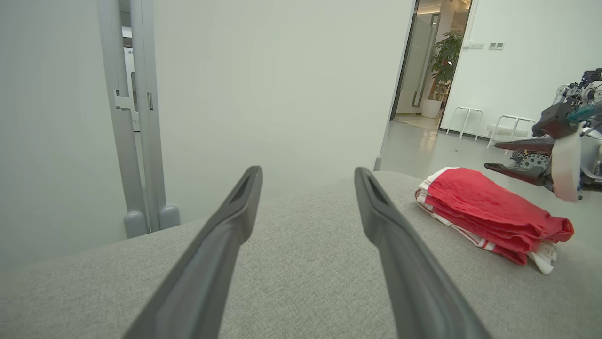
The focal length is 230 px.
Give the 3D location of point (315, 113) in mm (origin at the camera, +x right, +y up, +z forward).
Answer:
(51, 158, 762)

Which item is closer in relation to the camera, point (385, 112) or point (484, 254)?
point (484, 254)

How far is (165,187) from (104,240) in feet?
0.547

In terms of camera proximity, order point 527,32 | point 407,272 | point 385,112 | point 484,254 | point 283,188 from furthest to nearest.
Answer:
point 527,32 > point 385,112 > point 283,188 > point 484,254 > point 407,272

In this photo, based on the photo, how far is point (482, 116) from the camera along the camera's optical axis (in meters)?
3.286

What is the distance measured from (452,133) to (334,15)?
375.5cm

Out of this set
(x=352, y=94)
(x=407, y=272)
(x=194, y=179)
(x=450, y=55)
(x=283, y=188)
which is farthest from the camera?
(x=450, y=55)

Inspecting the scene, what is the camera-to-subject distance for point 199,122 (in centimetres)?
53.6

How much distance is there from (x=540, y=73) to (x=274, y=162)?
392.8 centimetres

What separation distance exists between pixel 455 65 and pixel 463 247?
4376mm

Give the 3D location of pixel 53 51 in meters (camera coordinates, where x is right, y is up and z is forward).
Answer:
(-0.412, 0.183, 0.357)

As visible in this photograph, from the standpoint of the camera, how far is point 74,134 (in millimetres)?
407

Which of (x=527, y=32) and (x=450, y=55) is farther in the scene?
(x=450, y=55)

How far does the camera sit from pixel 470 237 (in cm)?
31.0

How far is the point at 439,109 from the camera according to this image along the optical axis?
3960 mm

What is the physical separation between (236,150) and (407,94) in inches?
165.23

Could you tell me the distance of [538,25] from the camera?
274.1 centimetres

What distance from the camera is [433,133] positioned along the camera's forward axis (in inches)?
146.55

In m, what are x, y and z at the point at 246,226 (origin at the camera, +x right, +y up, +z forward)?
(-0.020, -0.024, 0.082)

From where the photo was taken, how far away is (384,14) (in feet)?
2.726

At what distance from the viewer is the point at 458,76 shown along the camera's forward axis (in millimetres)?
3494

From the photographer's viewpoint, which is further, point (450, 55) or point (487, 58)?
point (450, 55)

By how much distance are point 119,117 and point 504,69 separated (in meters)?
4.279
